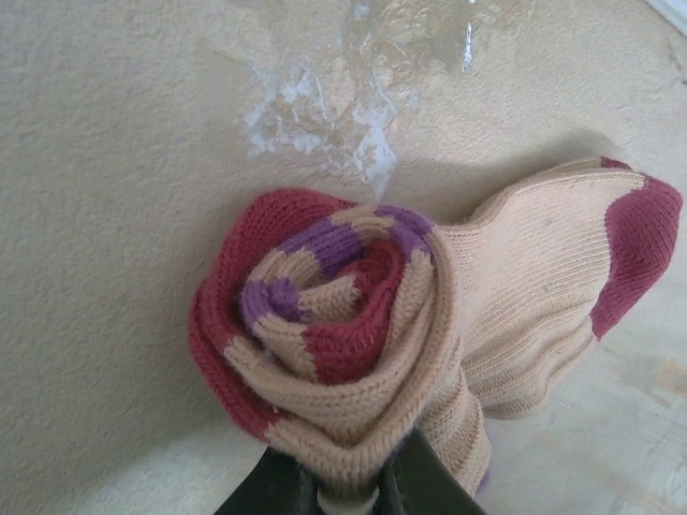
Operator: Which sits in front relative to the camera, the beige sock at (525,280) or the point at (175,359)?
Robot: The point at (175,359).
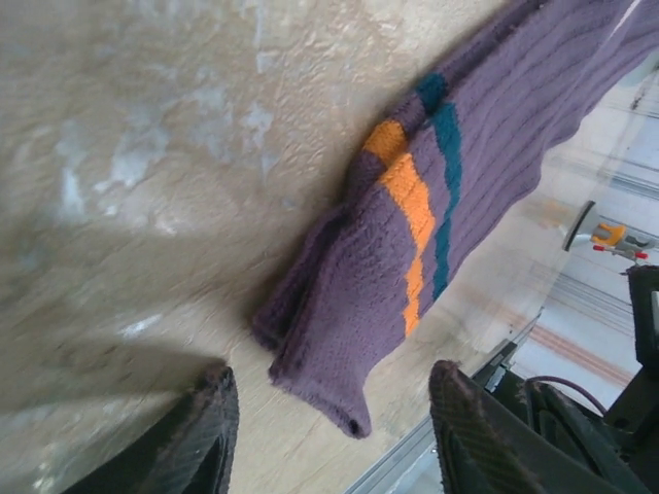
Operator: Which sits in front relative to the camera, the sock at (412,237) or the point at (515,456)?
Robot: The point at (515,456).
